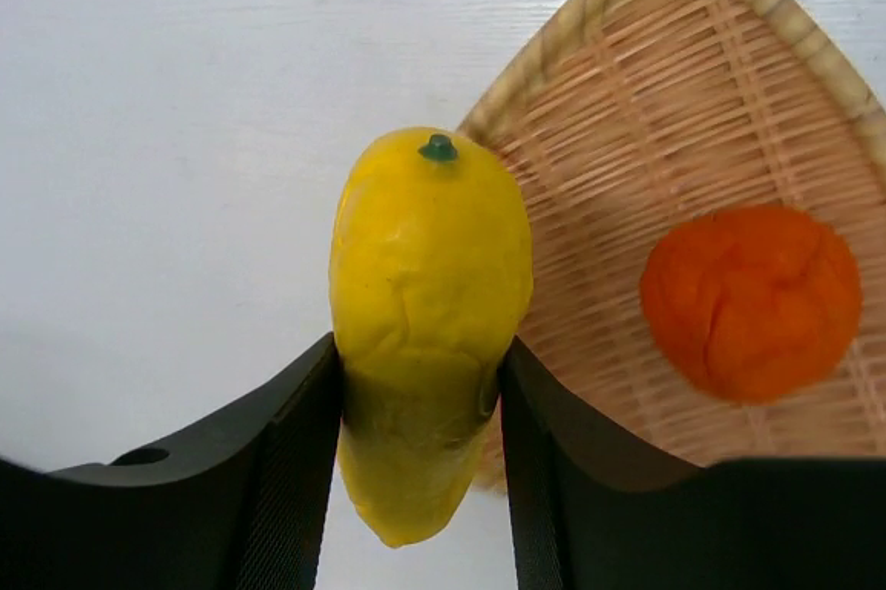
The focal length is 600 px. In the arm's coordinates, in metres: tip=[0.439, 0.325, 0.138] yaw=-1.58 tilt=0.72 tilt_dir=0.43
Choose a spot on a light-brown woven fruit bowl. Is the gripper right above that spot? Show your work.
Light-brown woven fruit bowl: pixel (681, 94)
Going straight down, the gripper lands at: (422, 347)
Gap right in the picture ≈ 0.054 m
Gap up in the picture ≈ 0.066 m
Picture right, in the arm's axes = (cos(yaw), sin(yaw)) = (cos(-1.58), sin(-1.58)) = (-0.009, -1.000)
Picture up, in the arm's axes = (-sin(yaw), cos(yaw)) = (1.000, -0.009)
Move = gap right * picture right + gap up * picture up = 0.054 * (-0.009, -1.000) + 0.066 * (1.000, -0.009) = (0.066, -0.055) m
Goal = tip + move = (0.439, 0.325) + (0.066, -0.055) = (0.505, 0.270) m
Length of the move = sqrt(0.066^2 + (-0.055)^2) = 0.086 m
Lined up (within 0.02 m)? 0.086 >= 0.02, so no
